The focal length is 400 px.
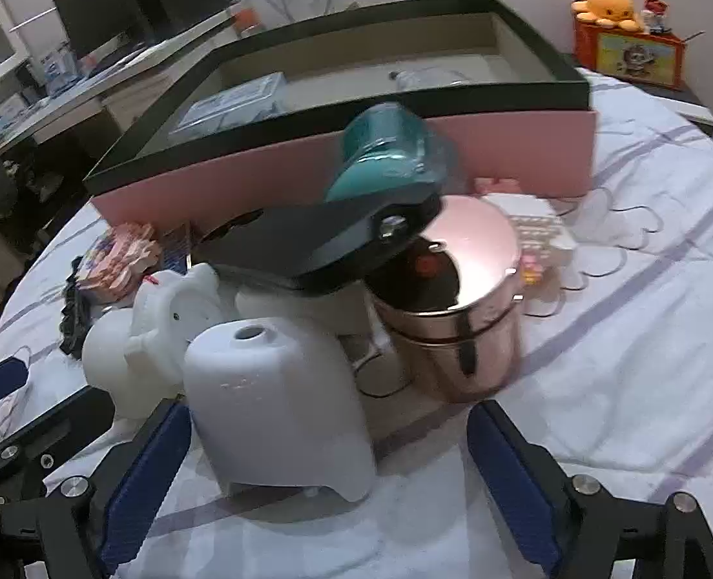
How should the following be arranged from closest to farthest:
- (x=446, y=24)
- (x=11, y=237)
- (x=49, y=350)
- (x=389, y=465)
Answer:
(x=389, y=465) < (x=49, y=350) < (x=446, y=24) < (x=11, y=237)

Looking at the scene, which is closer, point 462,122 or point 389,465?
point 389,465

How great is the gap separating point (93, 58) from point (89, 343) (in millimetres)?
2031

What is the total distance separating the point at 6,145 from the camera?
47.59 inches

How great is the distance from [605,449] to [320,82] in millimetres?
345

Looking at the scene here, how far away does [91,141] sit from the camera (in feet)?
6.201

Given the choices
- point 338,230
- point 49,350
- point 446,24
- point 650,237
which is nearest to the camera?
point 338,230

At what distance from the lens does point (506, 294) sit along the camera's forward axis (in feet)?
0.317

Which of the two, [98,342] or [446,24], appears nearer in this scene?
[98,342]

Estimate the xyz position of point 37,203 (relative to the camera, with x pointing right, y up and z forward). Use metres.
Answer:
(-1.424, 0.404, 1.343)

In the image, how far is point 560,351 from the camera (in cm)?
12.6

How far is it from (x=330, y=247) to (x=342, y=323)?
0.039 m

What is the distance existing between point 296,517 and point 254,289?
0.257ft

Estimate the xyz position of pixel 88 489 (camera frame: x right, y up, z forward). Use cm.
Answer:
(-5.5, -4.2, 6.1)

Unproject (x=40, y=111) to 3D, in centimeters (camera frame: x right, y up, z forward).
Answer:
(-150.6, 88.6, 133.2)

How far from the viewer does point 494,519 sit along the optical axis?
9.7cm

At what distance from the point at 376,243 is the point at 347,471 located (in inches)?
2.56

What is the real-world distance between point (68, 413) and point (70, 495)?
0.064 m

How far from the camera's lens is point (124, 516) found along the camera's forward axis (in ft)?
0.208

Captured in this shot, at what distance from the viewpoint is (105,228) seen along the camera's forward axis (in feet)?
0.873

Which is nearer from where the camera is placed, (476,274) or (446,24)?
(476,274)

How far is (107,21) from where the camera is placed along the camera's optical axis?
3.570 ft

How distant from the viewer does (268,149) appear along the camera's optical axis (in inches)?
6.93
